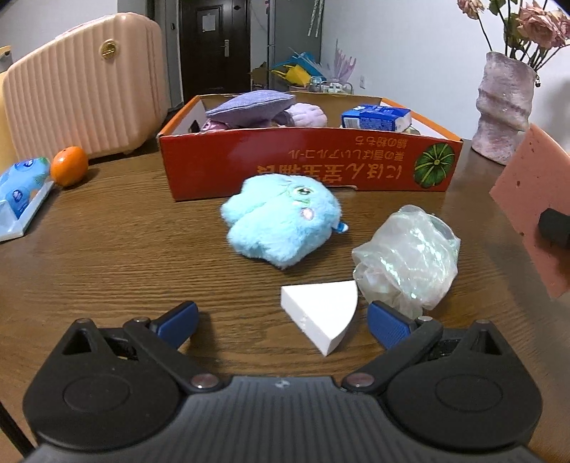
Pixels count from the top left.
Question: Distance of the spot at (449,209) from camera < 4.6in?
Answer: no

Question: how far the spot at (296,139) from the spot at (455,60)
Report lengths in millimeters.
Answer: 985mm

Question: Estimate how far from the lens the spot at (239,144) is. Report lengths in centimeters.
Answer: 22.5cm

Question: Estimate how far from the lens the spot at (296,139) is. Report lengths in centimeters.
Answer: 22.8cm

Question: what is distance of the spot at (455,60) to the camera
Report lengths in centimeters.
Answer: 68.7cm

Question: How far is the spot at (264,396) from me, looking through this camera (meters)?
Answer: 0.054m

